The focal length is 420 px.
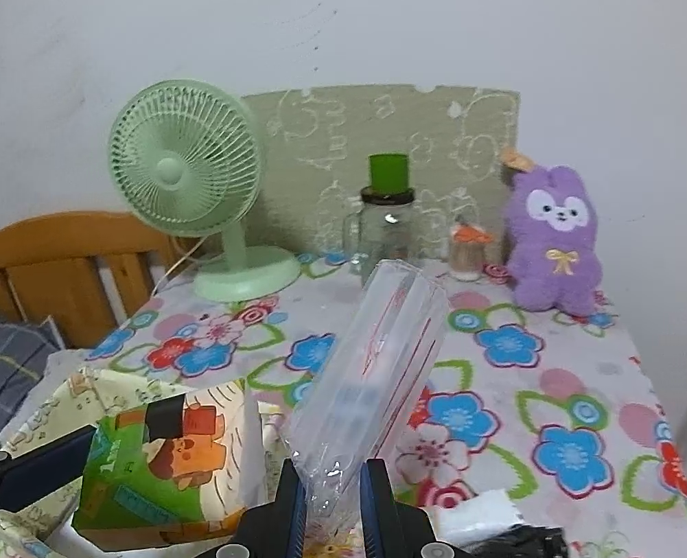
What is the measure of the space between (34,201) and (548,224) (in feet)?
3.589

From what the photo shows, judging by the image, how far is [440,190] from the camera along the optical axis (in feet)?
2.151

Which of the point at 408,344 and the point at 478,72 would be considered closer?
the point at 408,344

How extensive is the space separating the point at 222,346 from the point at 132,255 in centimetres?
44.9

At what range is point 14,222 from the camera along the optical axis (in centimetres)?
89.2

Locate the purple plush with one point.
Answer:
(559,245)

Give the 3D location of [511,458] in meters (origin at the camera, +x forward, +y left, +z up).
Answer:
(0.317, -0.146, -0.147)

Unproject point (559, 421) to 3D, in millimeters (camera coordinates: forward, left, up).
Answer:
(350, -208, -126)

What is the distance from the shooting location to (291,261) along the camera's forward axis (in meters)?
0.671

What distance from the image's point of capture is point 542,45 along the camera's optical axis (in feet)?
1.684

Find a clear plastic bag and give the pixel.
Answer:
[377, 362]

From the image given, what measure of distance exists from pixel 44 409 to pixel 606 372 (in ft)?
1.838

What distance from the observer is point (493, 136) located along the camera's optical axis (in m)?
0.597

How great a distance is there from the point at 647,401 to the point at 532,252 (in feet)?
0.804

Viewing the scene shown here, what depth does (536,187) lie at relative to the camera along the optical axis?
0.556 meters

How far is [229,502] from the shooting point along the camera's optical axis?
0.378ft

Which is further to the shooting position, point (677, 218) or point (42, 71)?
point (42, 71)

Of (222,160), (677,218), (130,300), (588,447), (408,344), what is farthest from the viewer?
(130,300)

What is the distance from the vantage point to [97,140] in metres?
0.744
